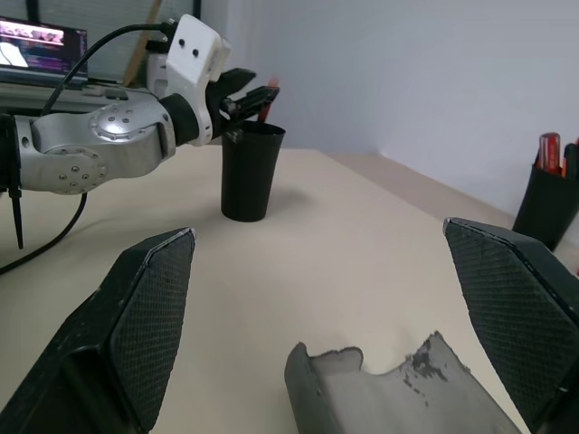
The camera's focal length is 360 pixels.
Prompt: I want to know how far point (156, 334) is from point (520, 398). I need it in inches.
Response: ~2.9 inches

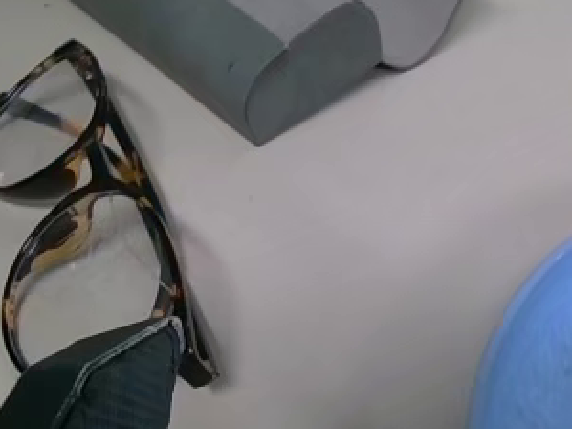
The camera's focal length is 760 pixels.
Prompt: I want to know how far point (550, 343) is from point (282, 311). I need it in inches.
Response: ~2.7 inches

